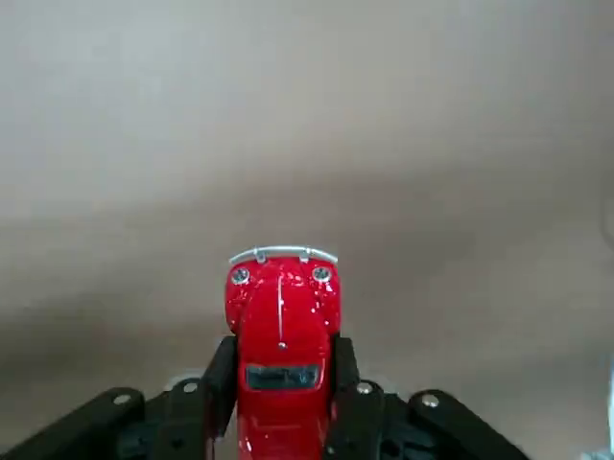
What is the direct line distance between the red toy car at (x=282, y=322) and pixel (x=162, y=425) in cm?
5.4cm
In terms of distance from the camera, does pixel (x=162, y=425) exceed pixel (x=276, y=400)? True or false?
False
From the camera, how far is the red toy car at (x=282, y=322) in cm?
13.1cm
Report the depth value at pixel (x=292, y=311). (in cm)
13.3cm
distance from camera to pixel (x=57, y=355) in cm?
36.2cm
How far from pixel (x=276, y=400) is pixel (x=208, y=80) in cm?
26.1cm
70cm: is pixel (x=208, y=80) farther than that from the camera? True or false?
False
